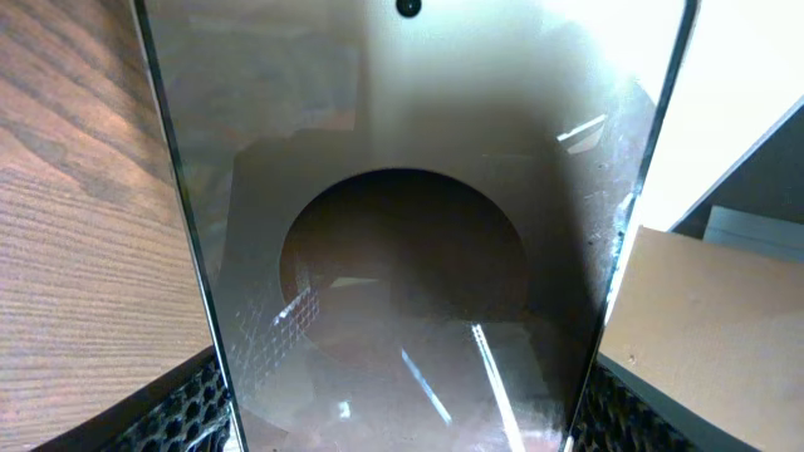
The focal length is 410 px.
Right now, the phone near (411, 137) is 5.6 cm from the gripper tips.
